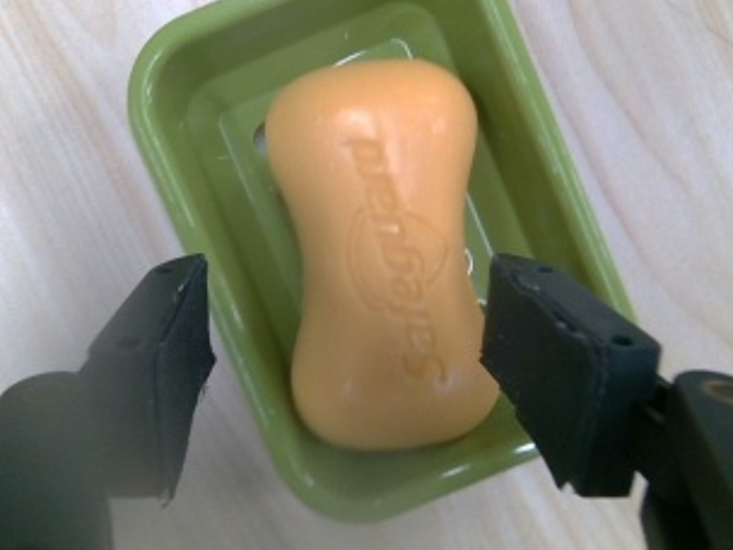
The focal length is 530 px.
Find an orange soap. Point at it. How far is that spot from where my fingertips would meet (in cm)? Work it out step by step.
Where the fingertips would meet: at (342, 290), depth ≈ 11.2 cm
Orange soap: at (370, 121), depth ≈ 12.0 cm
Ahead = object depth - fingertip depth = 12.0 - 11.2 = 0.8 cm
Right of the fingertips ≈ 0.7 cm
Down from the fingertips ≈ -3.8 cm
Distance = sqrt(ahead^2 + right^2 + down^2) = sqrt(0.8^2 + 0.7^2 + (-3.8)^2) = 3.9 cm
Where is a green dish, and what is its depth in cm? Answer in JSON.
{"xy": [314, 20], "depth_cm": 13.9}
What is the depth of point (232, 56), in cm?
13.8
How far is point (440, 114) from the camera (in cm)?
12.1
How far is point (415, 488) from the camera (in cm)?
12.3
